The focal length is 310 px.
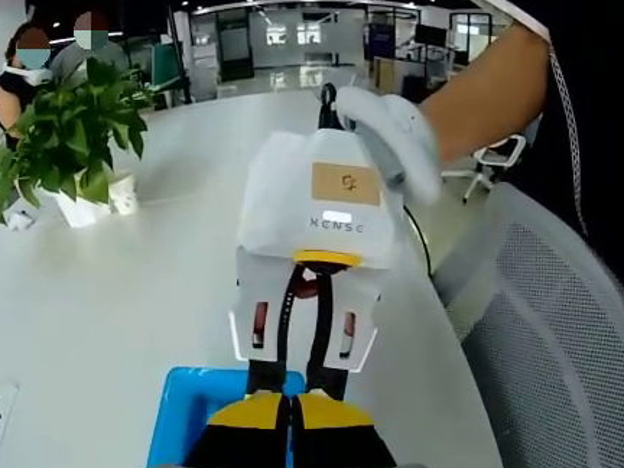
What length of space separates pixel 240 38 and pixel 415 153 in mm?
5974

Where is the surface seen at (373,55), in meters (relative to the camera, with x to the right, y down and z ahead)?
(1.188, -3.305, 4.870)

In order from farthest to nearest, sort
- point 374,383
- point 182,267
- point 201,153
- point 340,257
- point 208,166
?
point 201,153
point 208,166
point 182,267
point 374,383
point 340,257

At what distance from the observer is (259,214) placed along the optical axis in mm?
118

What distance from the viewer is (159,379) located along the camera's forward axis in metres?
0.268

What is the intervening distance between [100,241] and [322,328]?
1.658 ft

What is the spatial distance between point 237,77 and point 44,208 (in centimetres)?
526.4

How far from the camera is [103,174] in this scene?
44.0 cm

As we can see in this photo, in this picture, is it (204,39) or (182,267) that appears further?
(204,39)

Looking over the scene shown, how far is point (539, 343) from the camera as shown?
242 millimetres

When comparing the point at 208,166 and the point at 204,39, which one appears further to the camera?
the point at 204,39

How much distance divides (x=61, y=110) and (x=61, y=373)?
44.1 centimetres

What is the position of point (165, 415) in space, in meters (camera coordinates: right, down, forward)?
(-0.118, 0.148, 0.195)

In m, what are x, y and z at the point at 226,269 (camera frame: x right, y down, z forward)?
(-0.119, 0.049, 0.410)

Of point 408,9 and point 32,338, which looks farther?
point 408,9

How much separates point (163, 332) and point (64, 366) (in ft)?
0.501

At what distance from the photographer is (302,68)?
5.077 metres

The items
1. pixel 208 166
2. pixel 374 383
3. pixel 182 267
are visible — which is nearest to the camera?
pixel 374 383

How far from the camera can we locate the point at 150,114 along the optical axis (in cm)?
139.1

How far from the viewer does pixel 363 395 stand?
10.36 inches

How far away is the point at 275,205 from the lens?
11.4 cm

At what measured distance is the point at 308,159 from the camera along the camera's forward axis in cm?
11.7

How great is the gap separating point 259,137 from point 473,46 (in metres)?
5.822
